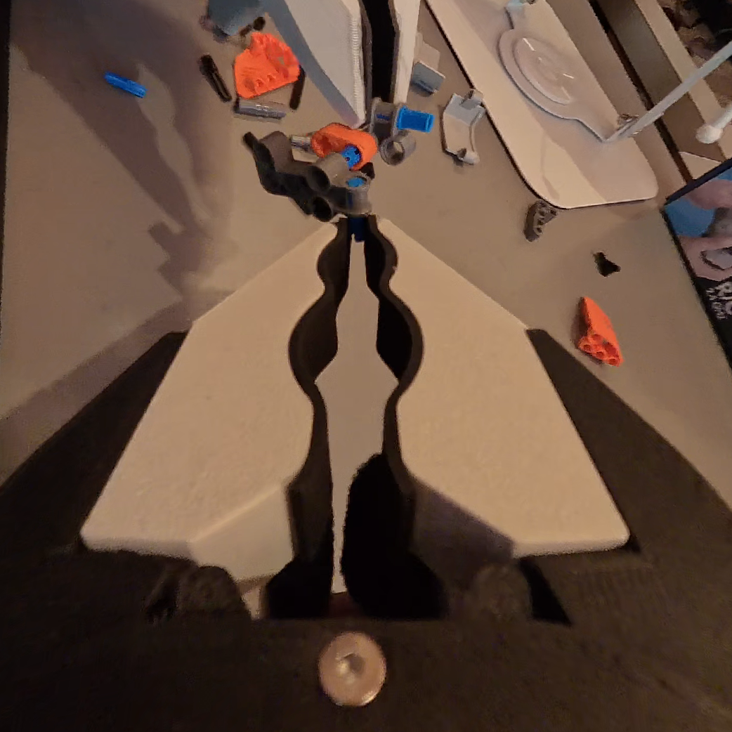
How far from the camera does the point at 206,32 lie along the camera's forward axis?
25.4 cm

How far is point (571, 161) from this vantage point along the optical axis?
14.94 inches

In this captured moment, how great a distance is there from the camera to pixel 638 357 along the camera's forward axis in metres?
0.341

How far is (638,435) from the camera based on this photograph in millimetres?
80

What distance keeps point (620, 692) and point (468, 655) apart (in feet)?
0.042

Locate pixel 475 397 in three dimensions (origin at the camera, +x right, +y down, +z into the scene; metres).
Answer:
(0.016, 0.004, 0.084)

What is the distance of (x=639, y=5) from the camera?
601mm

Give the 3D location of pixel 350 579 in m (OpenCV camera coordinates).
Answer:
(-0.006, 0.070, 0.208)

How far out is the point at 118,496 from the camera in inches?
2.80

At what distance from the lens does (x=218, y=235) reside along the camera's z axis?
223 mm

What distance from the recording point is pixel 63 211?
0.635 ft

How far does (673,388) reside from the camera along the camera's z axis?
1.143ft

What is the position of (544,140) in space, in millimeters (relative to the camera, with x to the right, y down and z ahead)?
(124, -160, 374)
